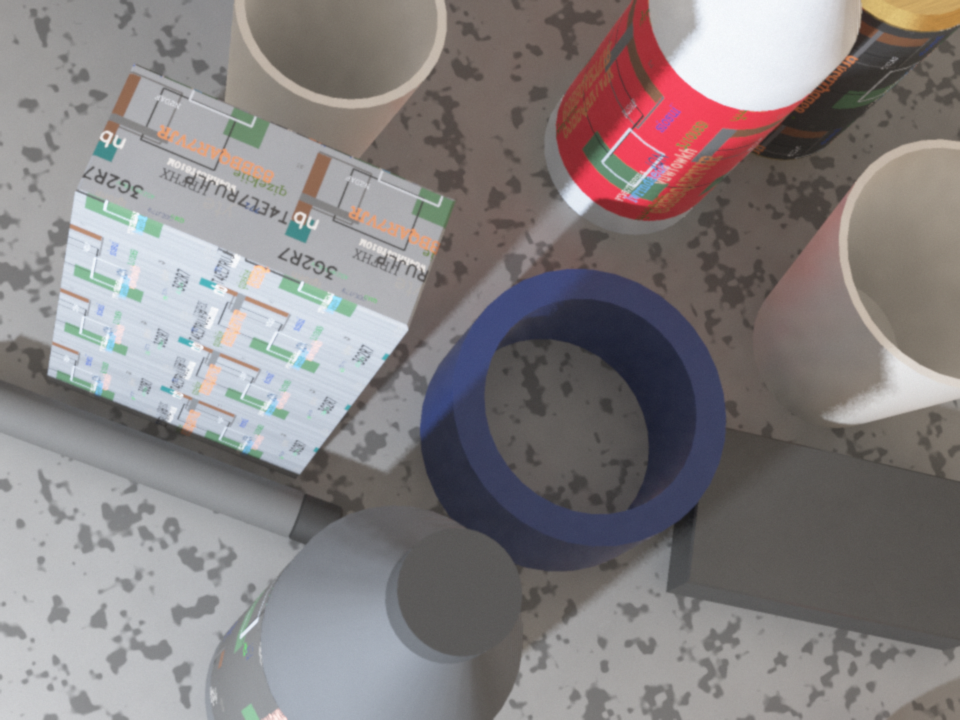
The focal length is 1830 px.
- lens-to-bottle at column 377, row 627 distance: 0.443m
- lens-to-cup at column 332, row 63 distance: 0.653m
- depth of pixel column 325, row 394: 0.544m
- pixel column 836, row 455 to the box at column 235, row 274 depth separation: 0.192m
